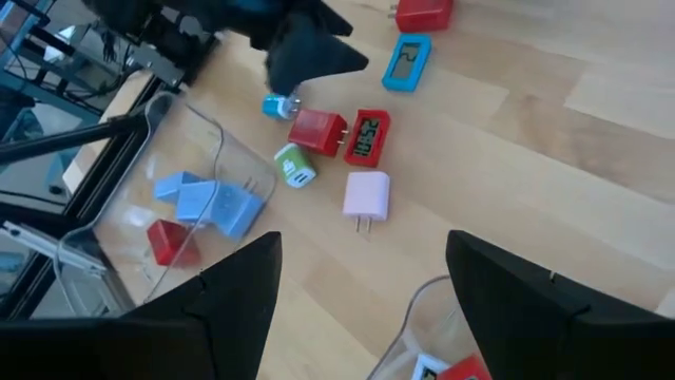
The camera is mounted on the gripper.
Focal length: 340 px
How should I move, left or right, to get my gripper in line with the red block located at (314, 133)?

left

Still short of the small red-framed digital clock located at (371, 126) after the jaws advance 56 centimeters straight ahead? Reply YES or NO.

NO

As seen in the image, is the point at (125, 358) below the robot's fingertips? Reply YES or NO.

YES

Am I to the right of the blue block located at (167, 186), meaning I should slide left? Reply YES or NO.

YES

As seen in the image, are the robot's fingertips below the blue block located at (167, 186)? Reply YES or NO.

YES

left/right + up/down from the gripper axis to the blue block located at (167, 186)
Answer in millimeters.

left by 235 millimeters, then down by 100 millimeters

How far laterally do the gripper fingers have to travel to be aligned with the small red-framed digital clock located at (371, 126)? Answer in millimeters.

right by 28 millimeters

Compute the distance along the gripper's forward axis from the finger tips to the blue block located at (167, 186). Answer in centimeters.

32.6 centimeters

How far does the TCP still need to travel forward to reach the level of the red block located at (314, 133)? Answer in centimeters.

29.5 centimeters

